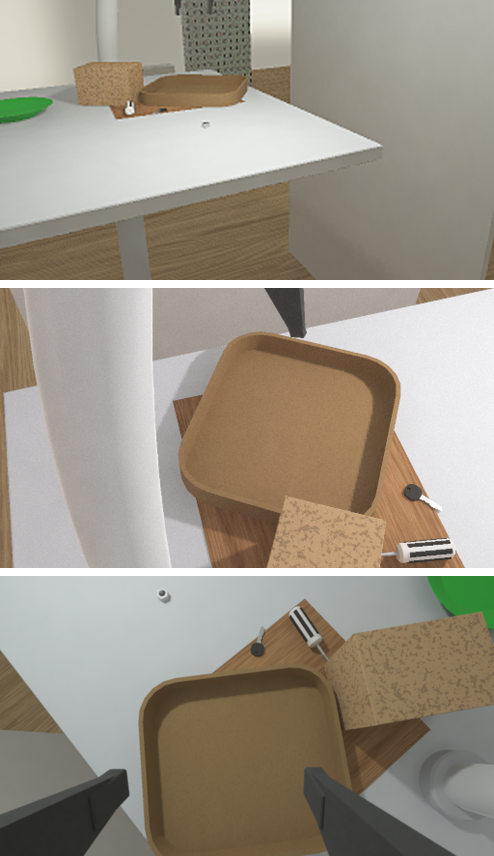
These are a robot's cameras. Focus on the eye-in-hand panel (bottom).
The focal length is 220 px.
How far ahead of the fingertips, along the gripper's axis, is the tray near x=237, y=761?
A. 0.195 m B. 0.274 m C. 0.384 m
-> A
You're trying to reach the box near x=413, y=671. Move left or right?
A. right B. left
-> A
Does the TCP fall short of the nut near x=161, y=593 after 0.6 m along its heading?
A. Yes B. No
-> B
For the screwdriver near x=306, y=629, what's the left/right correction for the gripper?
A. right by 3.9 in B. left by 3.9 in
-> A
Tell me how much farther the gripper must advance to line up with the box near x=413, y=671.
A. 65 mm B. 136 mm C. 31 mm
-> B
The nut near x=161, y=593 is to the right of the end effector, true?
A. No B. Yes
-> A
